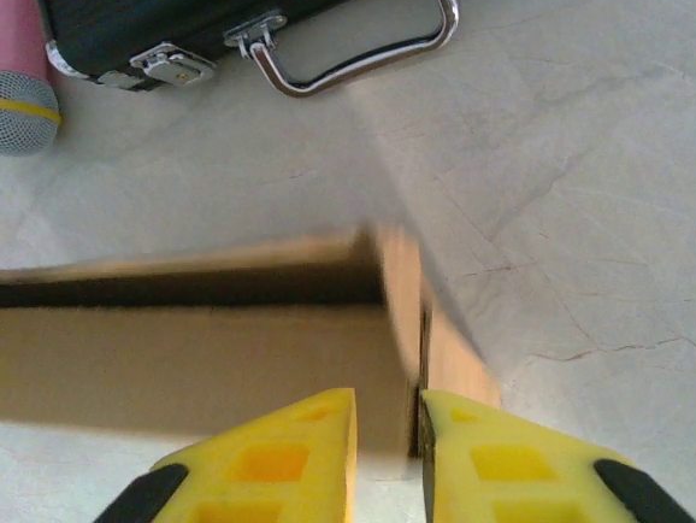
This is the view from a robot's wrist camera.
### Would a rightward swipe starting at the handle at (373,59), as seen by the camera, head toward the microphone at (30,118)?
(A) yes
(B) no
B

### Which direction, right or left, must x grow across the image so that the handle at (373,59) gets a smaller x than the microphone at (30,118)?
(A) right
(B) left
B

